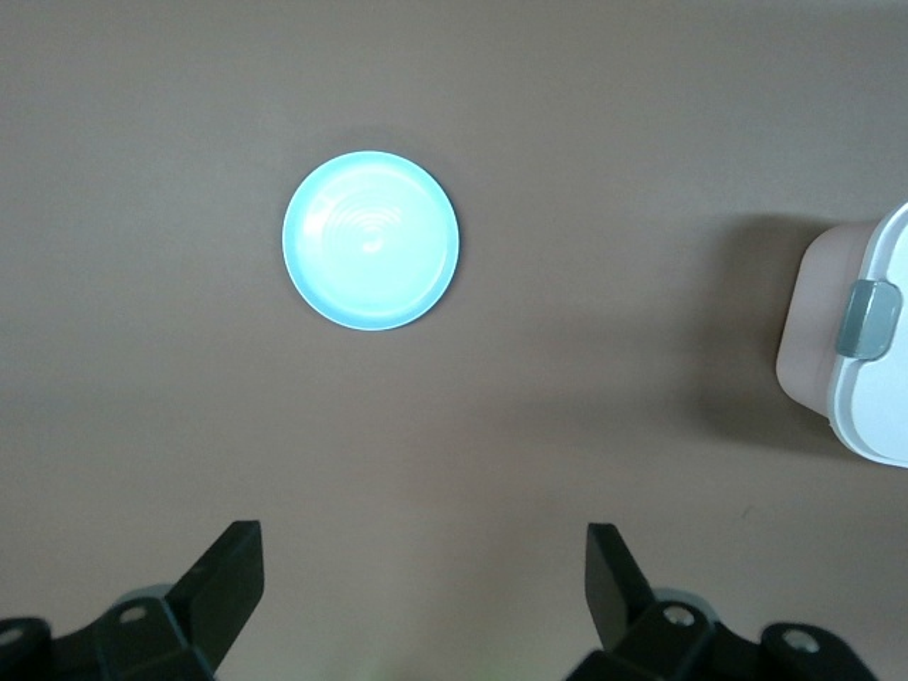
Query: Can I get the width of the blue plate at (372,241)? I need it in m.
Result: 0.188 metres.
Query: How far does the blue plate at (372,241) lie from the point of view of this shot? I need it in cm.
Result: 58.9 centimetres.
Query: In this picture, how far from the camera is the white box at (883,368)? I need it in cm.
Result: 45.9 centimetres.
